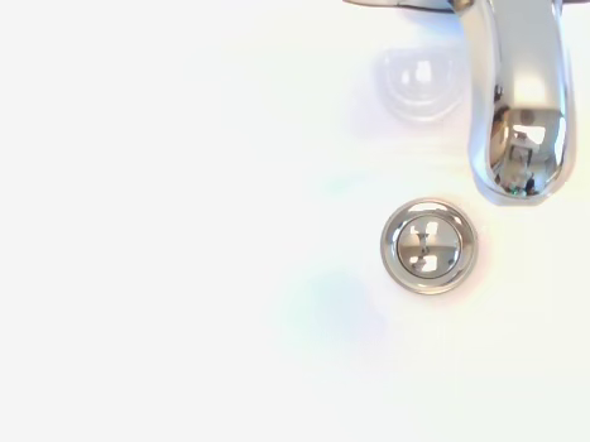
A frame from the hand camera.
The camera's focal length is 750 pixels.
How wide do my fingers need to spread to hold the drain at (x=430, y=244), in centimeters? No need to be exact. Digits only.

6

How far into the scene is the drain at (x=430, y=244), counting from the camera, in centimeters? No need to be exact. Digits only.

47

